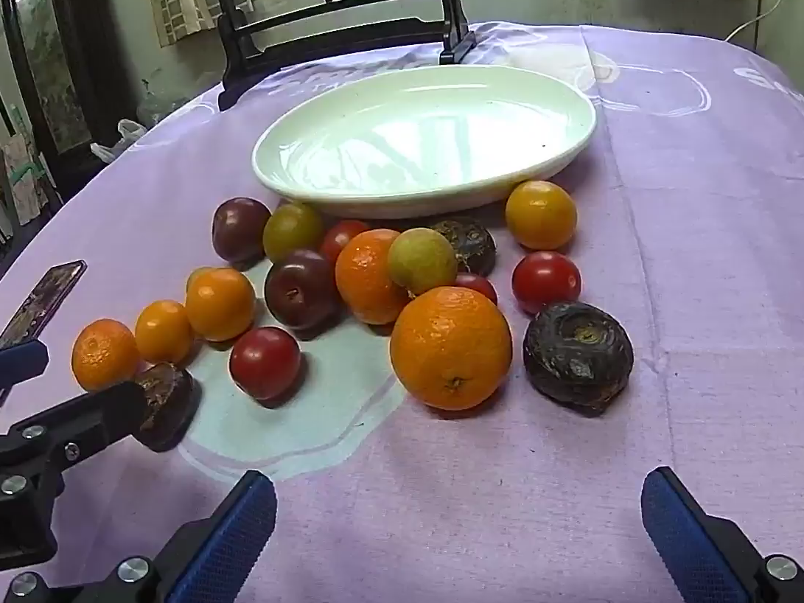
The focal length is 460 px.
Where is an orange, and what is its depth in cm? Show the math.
Pixel: (452, 340)
Edge pixels: (408, 305), (494, 391)
Size in the image = √((494 − 408)² + (391 − 305)²) = 122 px
Real size ≈ 4.4 cm
Depth = focal length × real size / size in the image = 460 × 4.4 / 122 = 16.6 cm
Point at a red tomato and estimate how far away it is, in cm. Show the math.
Pixel: (546, 277)
Edge pixels: (512, 290), (577, 268)
Size in the image = √((577 − 512)² + (290 − 268)²) = 69 px
Real size ≈ 3.0 cm
Depth = focal length × real size / size in the image = 460 × 3.0 / 69 = 20.0 cm
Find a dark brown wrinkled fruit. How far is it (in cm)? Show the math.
Pixel: (578, 357)
Edge pixels: (526, 334), (628, 375)
Size in the image = √((628 − 526)² + (375 − 334)²) = 110 px
Real size ≈ 4.2 cm
Depth = focal length × real size / size in the image = 460 × 4.2 / 110 = 17.6 cm
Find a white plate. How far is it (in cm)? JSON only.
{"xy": [427, 140], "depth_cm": 33.1}
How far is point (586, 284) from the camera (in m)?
0.215
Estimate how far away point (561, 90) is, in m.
0.327
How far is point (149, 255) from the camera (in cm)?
29.2
